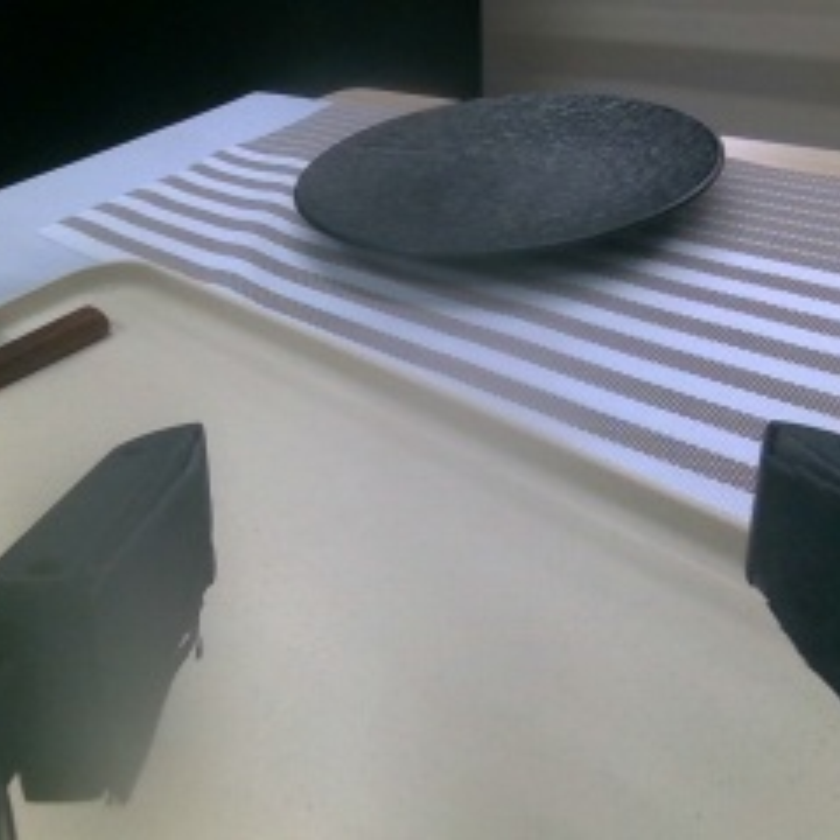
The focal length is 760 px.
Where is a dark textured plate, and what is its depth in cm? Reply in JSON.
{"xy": [519, 173], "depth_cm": 40.0}
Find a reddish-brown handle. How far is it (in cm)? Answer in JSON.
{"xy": [82, 327], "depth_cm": 31.9}
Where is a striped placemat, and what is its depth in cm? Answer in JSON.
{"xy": [824, 302], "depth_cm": 28.0}
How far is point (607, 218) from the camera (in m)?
0.327
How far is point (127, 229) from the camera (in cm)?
42.5
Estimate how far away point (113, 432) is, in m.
0.268
